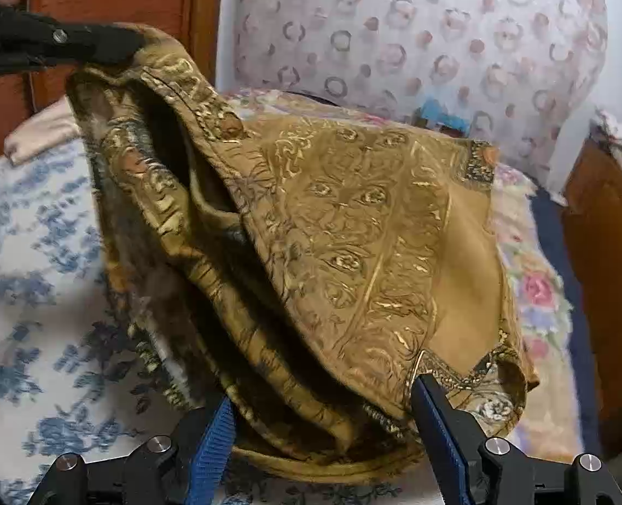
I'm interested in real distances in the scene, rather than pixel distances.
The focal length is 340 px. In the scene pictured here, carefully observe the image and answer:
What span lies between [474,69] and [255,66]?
1390 mm

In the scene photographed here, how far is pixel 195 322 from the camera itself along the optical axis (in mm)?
103

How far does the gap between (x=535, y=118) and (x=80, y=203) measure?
2113mm

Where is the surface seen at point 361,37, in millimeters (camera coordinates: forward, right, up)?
(1708, 282, 1298)

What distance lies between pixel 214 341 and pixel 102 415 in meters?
0.091

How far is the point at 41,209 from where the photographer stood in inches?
9.39

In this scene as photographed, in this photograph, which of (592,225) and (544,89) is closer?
(592,225)

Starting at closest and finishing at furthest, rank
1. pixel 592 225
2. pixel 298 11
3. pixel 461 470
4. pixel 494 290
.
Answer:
pixel 461 470, pixel 494 290, pixel 592 225, pixel 298 11

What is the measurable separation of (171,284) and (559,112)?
216.4 cm

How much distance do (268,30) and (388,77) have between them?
833 mm

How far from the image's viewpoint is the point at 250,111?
4.077 ft

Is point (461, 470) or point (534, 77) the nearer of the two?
point (461, 470)

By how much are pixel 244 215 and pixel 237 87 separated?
2454 millimetres

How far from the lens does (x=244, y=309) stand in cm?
9.6

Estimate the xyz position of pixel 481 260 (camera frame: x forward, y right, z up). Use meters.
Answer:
(0.195, 0.108, -0.003)

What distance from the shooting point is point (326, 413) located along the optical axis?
0.331ft

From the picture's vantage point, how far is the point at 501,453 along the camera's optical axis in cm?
6.1

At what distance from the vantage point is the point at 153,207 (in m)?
0.089

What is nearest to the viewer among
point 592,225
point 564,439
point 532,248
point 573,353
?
point 564,439

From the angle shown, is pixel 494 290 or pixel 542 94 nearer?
pixel 494 290

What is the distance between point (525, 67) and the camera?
141.0 centimetres

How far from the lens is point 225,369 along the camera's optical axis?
0.342 feet

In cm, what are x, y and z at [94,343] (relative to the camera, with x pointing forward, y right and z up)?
(15.8, -12.4, -4.7)
